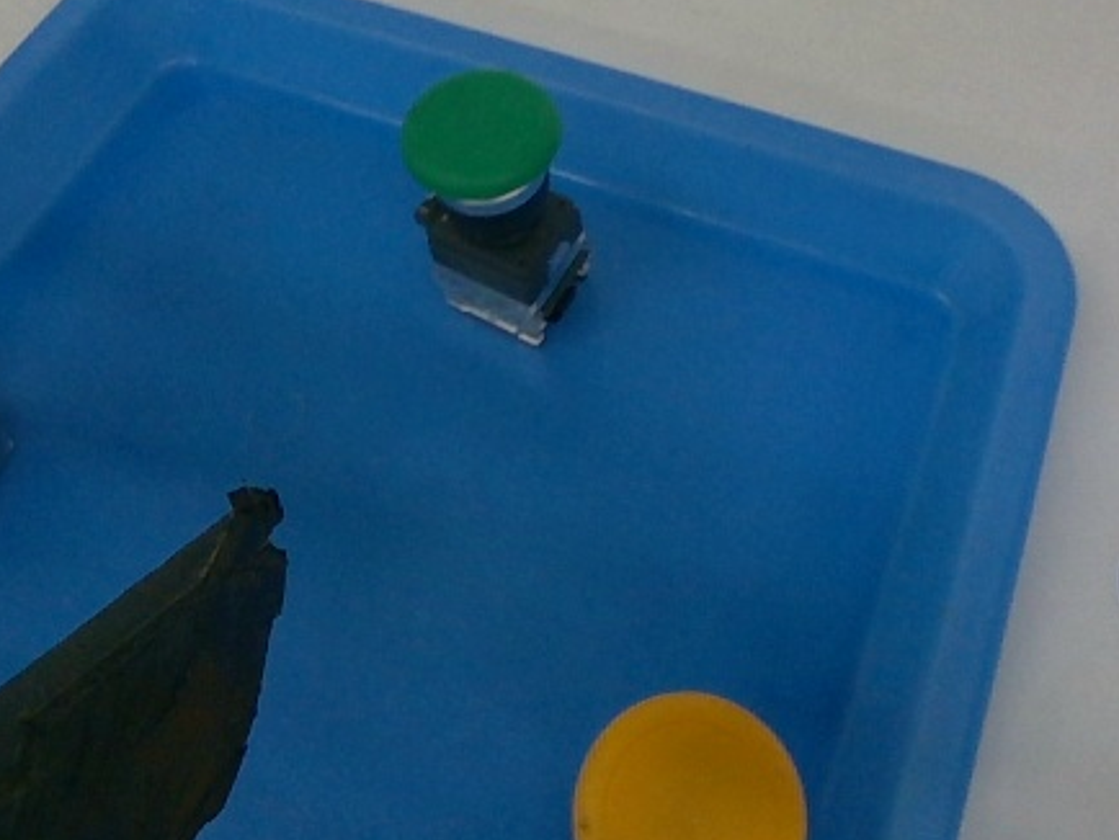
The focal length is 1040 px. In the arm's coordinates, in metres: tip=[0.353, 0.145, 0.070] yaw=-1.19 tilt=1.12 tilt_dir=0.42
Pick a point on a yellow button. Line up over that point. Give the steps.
Yellow button: at (689, 800)
Spot straight below the gripper: (697, 739)
Gap right in the picture: about -0.001 m
Gap up in the picture: about -0.009 m
Picture right, in the arm's axes = (cos(yaw), sin(yaw)) = (cos(-1.19), sin(-1.19)) = (0.372, -0.928)
Picture up, in the arm's axes = (-sin(yaw), cos(yaw)) = (0.928, 0.372)
Move = gap right * picture right + gap up * picture up = -0.001 * (0.372, -0.928) + (-0.009) * (0.928, 0.372) = (-0.009, -0.002) m
Target = tip + move = (0.353, 0.145) + (-0.009, -0.002) = (0.344, 0.143) m
Length of the move = sqrt((-0.009)^2 + (-0.002)^2) = 0.009 m
Lined up before the move (within 0.02 m)? 0.009 < 0.02, so yes
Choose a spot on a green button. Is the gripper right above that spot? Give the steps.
Green button: at (480, 135)
Spot straight below the gripper: (697, 739)
Gap right in the picture: about -0.049 m
Gap up in the picture: about 0.134 m
Picture right, in the arm's axes = (cos(yaw), sin(yaw)) = (cos(-1.19), sin(-1.19)) = (0.372, -0.928)
Picture up, in the arm's axes = (-sin(yaw), cos(yaw)) = (0.928, 0.372)
Move = gap right * picture right + gap up * picture up = -0.049 * (0.372, -0.928) + 0.134 * (0.928, 0.372) = (0.106, 0.095) m
Target = tip + move = (0.353, 0.145) + (0.106, 0.095) = (0.459, 0.240) m
Length of the move = sqrt(0.106^2 + 0.095^2) = 0.142 m
Lined up (within 0.02 m)? 0.142 >= 0.02, so no
